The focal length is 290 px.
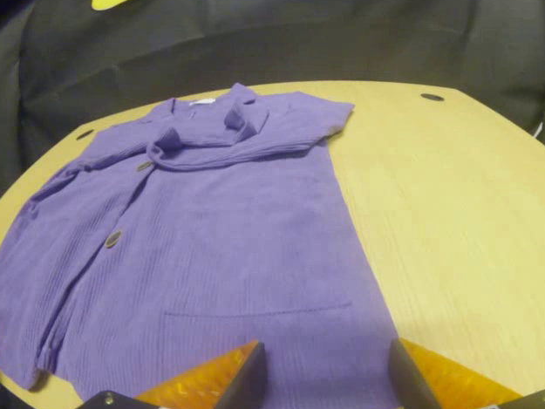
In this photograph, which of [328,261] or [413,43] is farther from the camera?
[413,43]

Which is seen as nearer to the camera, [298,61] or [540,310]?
[540,310]

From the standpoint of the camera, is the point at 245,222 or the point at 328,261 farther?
the point at 245,222

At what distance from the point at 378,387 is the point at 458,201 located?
0.654ft

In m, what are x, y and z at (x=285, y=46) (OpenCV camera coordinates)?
(0.007, -0.422, 0.560)

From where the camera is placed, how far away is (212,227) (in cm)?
22.2

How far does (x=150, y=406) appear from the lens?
66 mm

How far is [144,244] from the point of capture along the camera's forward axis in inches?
8.40

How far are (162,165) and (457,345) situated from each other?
322 mm

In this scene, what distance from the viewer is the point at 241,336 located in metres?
0.144

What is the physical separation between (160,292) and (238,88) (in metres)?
0.465

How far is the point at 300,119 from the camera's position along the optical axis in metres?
0.359

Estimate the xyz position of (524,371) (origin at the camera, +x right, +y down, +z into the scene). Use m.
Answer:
(0.149, 0.113, 0.086)

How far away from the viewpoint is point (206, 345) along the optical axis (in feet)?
0.459

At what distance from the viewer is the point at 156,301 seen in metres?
0.169

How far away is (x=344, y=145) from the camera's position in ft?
1.048

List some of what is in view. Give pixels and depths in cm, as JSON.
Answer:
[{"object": "garment", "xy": [206, 248], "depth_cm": 20.4}]

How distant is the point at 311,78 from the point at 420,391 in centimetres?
68.9
